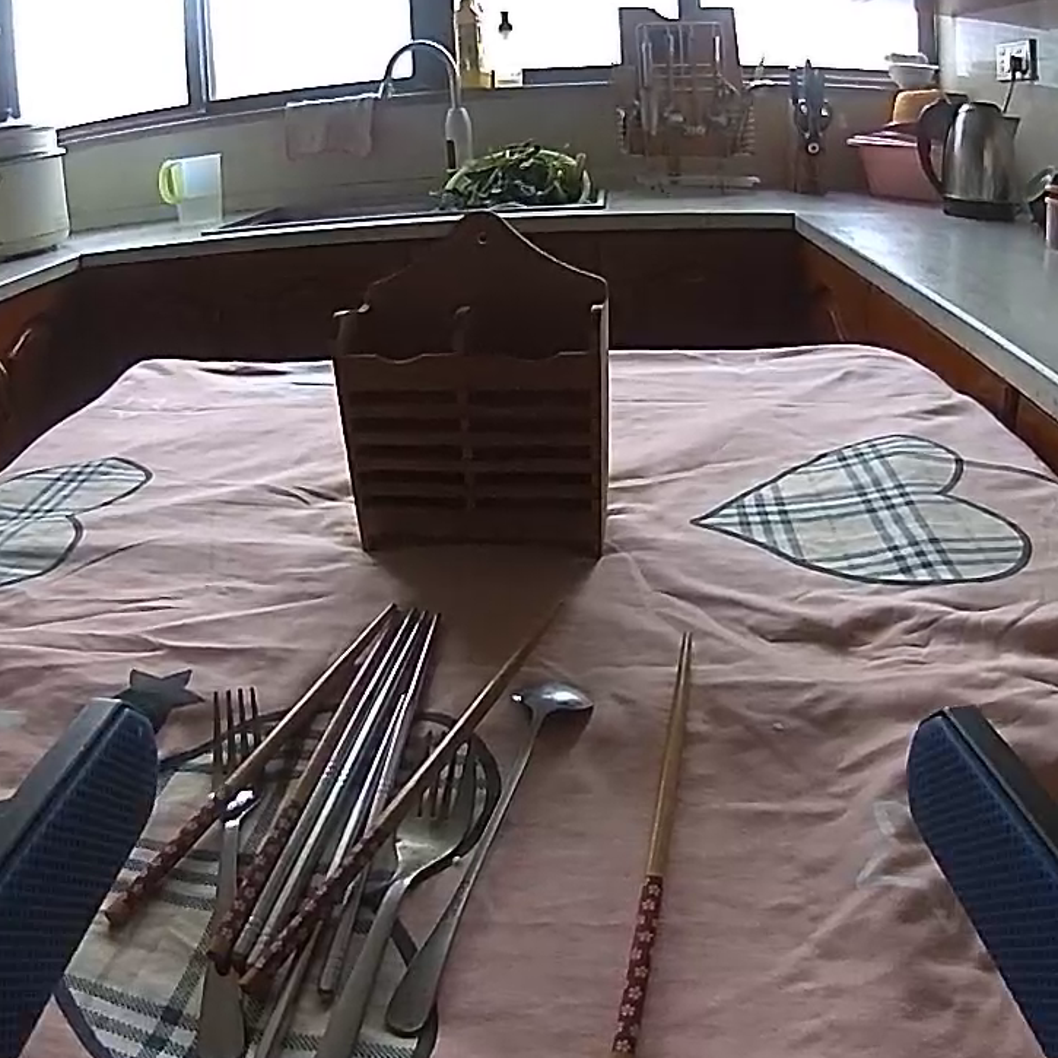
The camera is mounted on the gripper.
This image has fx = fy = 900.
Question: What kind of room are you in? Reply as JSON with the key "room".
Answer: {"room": "kitchen"}

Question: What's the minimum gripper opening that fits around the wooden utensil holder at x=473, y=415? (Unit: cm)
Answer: 15.0 centimetres

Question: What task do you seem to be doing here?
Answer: Sorting cutlery into a holder

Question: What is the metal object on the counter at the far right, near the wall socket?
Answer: It is an electric kettle with a dark handle.

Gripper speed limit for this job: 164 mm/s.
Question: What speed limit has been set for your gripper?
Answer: My gripper speed limit is 164 mm/s.

